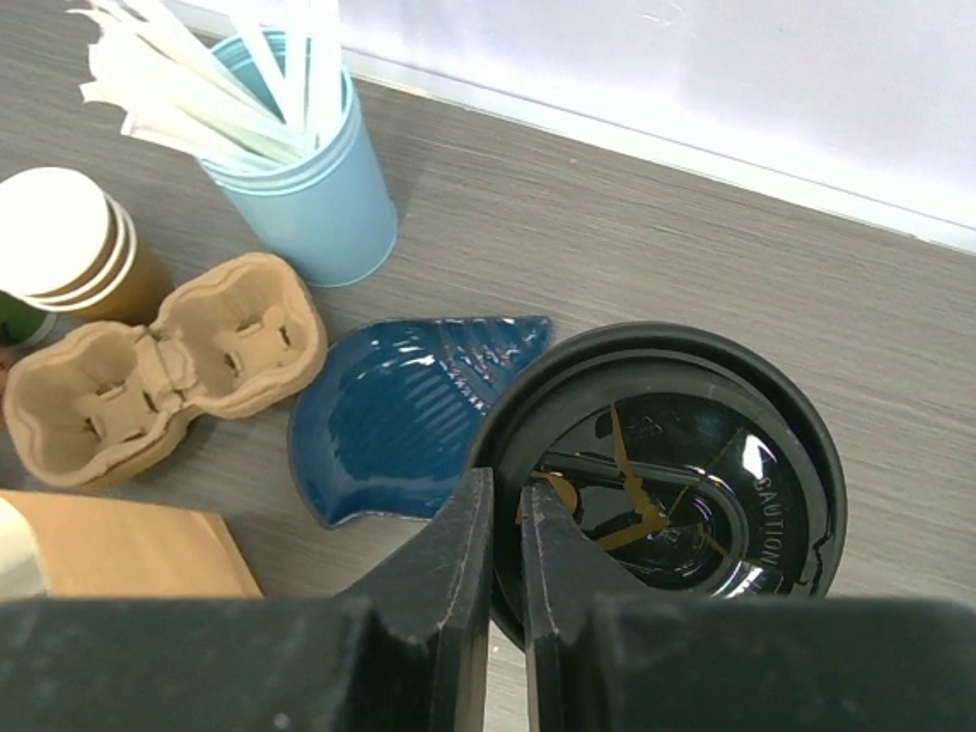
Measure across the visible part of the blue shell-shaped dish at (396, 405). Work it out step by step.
True size ~ 17.4 cm
Opposite edges: (323, 523), (457, 319)
Size in pixels = sqrt((457 - 323)**2 + (523 - 319)**2) = 244 px
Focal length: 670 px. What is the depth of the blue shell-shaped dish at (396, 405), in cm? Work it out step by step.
Distance from the camera = focal length * true size / size in pixels = 670 * 17.4 / 244 = 47.8 cm
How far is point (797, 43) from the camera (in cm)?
45.9
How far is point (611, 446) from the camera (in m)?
0.148
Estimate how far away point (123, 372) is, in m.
0.488
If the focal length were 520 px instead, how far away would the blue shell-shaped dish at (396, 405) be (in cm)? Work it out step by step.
Distance from the camera = focal length * true size / size in pixels = 520 * 17.4 / 244 = 37.1 cm
